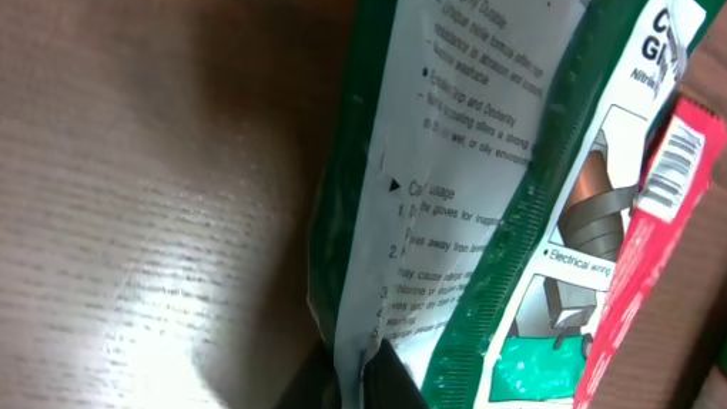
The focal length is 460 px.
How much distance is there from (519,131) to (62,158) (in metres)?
0.124

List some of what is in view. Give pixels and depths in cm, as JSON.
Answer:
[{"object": "glove packet", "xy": [485, 158], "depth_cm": 12.8}]

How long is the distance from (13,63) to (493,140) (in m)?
0.124

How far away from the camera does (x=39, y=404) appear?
0.135 metres

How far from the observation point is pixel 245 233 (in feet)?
0.451

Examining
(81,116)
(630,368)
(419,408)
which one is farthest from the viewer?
(630,368)

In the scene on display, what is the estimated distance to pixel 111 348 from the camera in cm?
13.7

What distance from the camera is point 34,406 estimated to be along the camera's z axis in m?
0.135

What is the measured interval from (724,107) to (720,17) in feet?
0.105

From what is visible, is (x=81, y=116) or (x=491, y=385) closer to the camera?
(x=81, y=116)

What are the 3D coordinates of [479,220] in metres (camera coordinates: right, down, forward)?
(0.033, 0.004, 0.132)

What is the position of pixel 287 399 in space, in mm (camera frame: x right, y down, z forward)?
(-11, 28, 67)

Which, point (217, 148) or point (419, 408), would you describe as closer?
point (419, 408)

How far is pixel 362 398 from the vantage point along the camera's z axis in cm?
8.3

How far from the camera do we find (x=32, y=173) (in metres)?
0.117

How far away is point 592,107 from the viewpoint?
136 millimetres

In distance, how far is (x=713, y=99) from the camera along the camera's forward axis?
16.9cm

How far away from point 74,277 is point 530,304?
13.6cm
